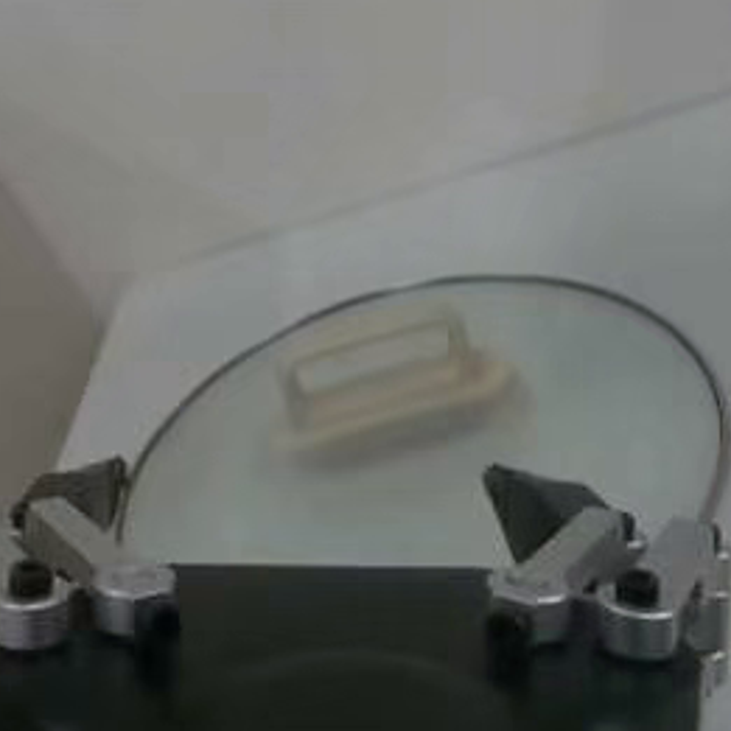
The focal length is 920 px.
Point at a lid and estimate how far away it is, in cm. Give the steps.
Location: (315, 463)
Endpoints: (166, 421), (726, 421)
Apparent span = 726 − 166 = 560 px
True span ≈ 27.9 cm
Depth = focal length × true span / apparent span = 920 × 27.9 / 560 = 45.8 cm
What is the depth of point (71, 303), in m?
0.734
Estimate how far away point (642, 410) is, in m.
0.395
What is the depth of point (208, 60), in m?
0.644
